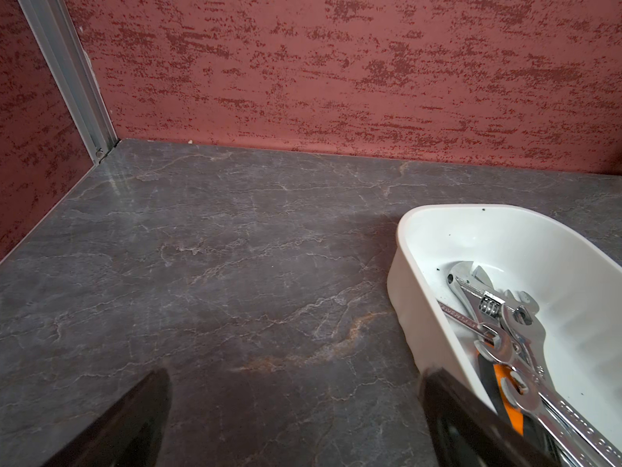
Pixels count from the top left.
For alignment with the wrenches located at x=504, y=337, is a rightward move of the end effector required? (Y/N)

Y

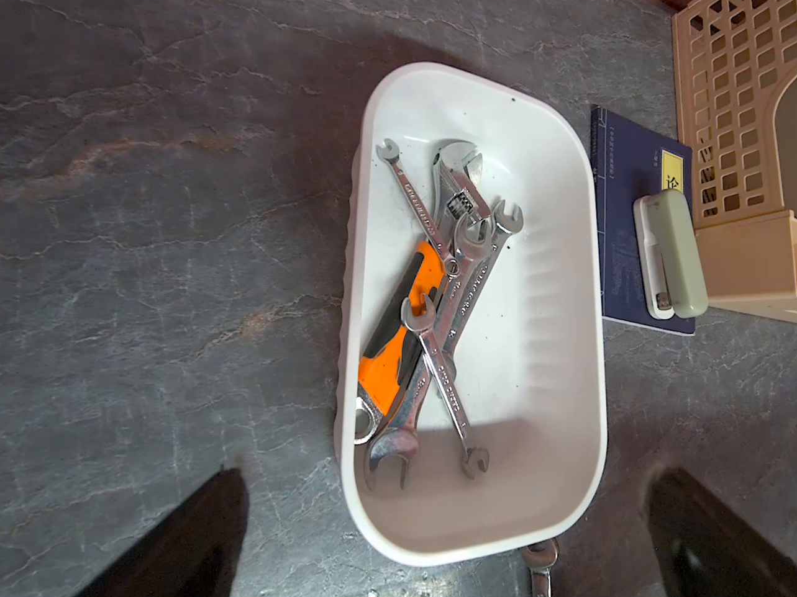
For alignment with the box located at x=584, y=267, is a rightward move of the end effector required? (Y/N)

Y

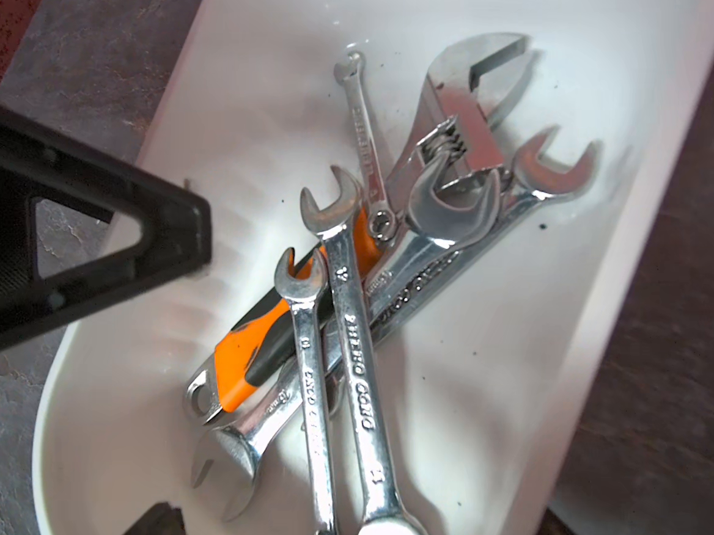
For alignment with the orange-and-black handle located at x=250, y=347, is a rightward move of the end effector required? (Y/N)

N

